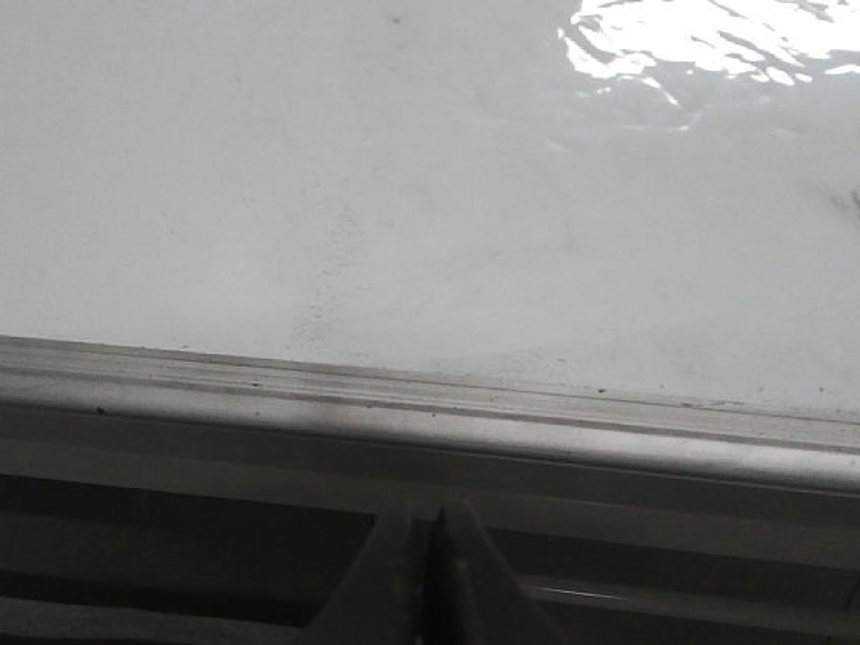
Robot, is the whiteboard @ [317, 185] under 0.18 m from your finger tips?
yep
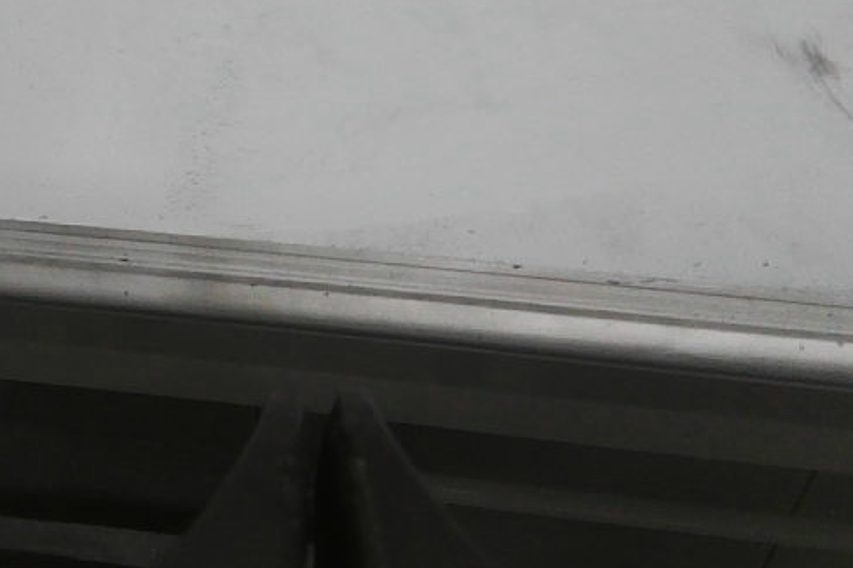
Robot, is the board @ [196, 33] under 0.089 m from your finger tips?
nope
